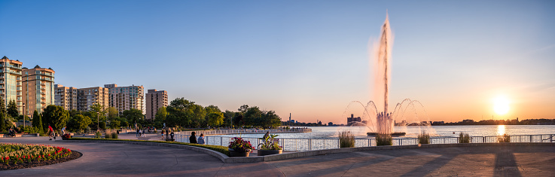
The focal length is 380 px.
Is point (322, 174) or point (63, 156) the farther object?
point (63, 156)

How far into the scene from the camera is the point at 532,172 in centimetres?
1368

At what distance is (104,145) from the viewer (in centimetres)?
3034

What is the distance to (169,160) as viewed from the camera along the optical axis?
18.4 m

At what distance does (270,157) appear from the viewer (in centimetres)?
1736

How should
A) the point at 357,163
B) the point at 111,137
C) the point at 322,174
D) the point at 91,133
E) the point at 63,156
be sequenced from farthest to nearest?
the point at 91,133 > the point at 111,137 > the point at 63,156 > the point at 357,163 > the point at 322,174

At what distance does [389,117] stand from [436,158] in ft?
134

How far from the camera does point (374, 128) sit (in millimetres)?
61125

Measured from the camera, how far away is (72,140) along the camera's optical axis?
1469 inches

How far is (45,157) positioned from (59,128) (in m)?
58.3

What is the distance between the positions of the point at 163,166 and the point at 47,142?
1048 inches

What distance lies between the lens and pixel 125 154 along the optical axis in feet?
72.4

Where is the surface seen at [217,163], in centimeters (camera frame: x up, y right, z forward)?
(-333, -269, 1700)

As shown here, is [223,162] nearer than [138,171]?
No

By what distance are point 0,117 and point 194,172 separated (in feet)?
196

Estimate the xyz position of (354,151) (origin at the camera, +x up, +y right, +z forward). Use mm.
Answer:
(-3583, 4404, 21812)

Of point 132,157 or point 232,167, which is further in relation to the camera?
point 132,157

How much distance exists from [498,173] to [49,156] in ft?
62.5

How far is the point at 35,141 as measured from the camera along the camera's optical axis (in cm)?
3928

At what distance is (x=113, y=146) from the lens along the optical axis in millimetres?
29188

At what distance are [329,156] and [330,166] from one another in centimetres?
410

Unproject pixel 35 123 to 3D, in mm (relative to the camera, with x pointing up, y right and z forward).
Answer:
(-5881, -40291, 63219)

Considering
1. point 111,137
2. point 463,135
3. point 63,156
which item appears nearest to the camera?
point 63,156
